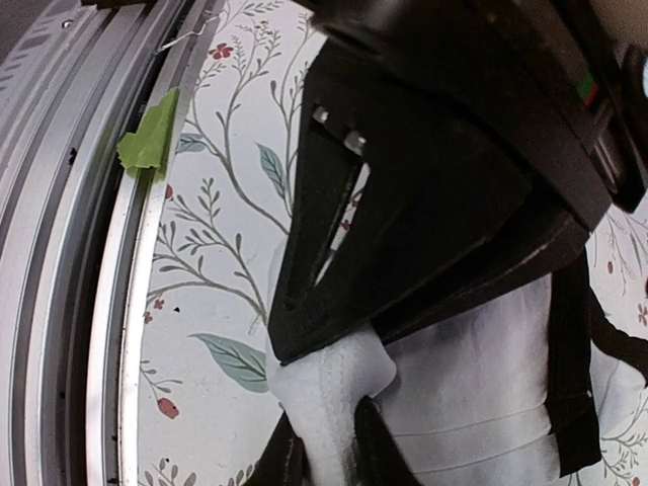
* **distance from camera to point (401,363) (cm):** 11
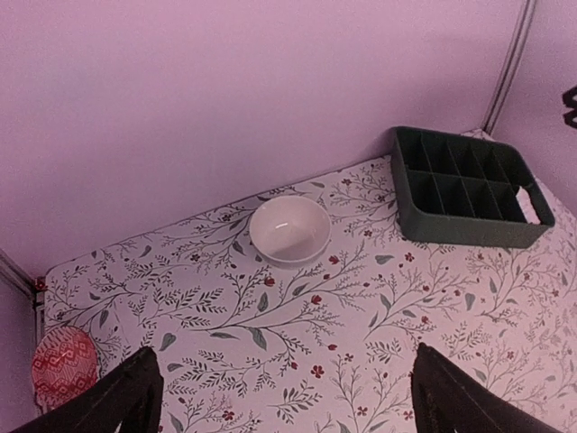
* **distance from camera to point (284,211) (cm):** 48
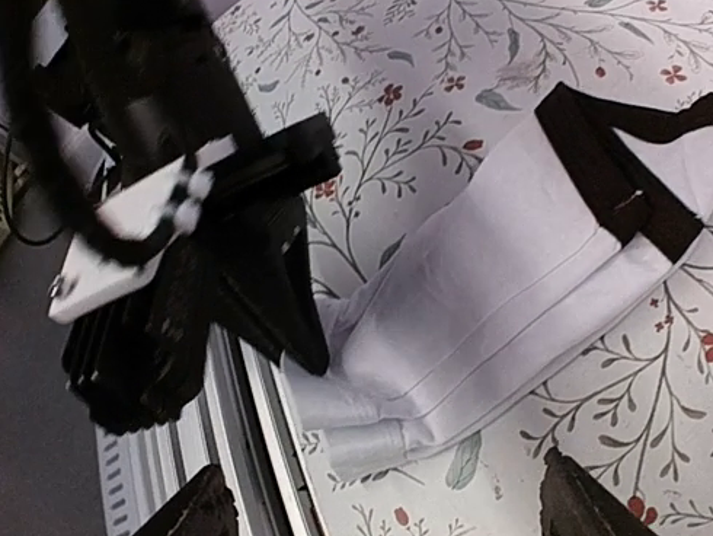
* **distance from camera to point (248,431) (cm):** 28
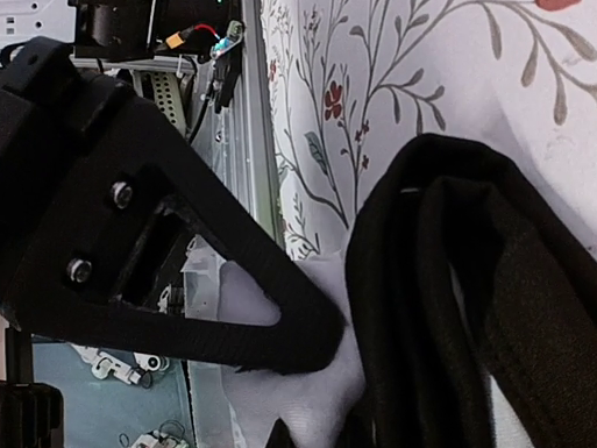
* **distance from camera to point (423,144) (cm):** 8
